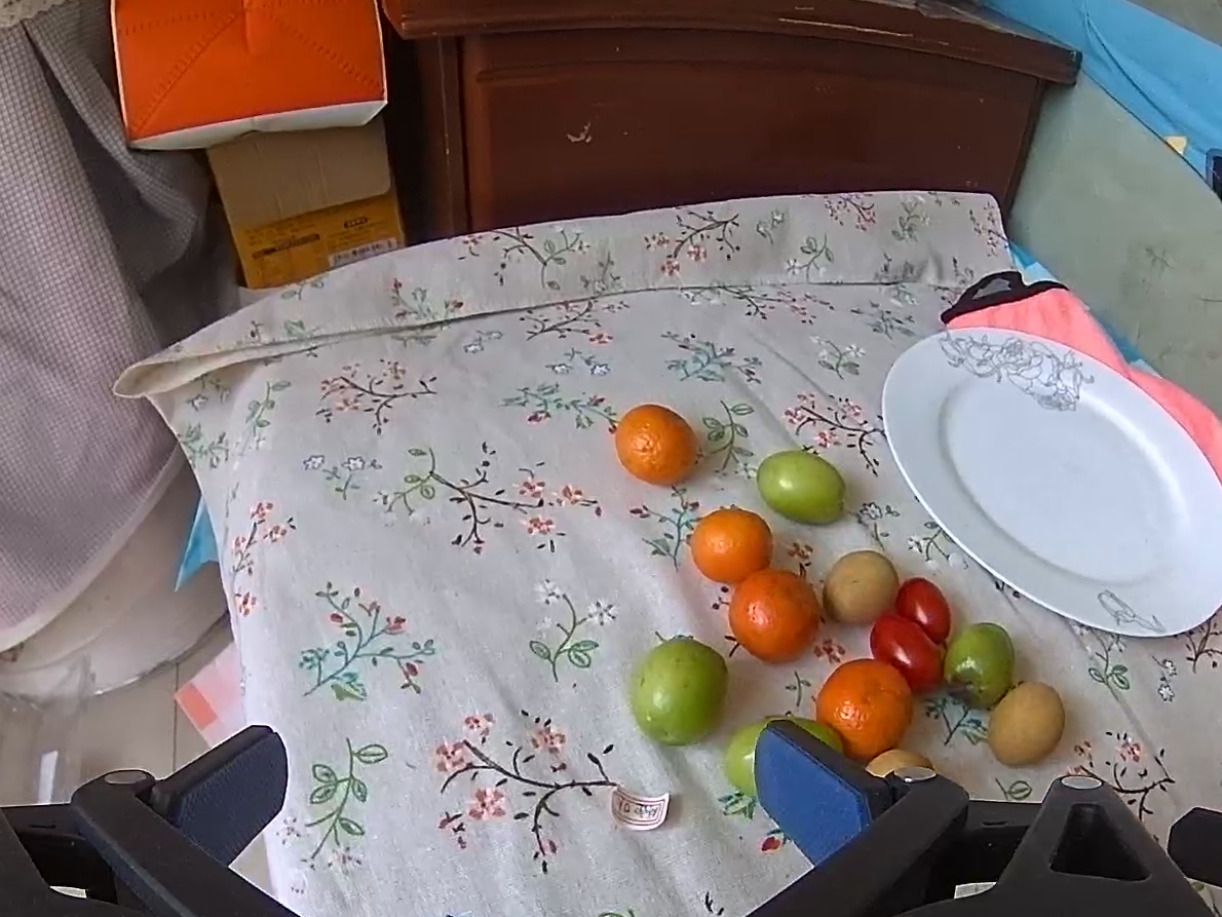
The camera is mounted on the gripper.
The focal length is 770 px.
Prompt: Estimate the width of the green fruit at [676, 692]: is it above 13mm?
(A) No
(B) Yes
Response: B

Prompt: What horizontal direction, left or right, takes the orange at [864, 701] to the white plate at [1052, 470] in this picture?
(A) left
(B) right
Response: B

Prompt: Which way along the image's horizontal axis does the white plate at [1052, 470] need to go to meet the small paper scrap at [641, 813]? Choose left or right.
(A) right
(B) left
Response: B

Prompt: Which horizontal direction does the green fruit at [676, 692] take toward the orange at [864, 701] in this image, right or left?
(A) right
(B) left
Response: A

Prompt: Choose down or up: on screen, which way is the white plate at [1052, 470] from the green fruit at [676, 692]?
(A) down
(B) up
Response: B

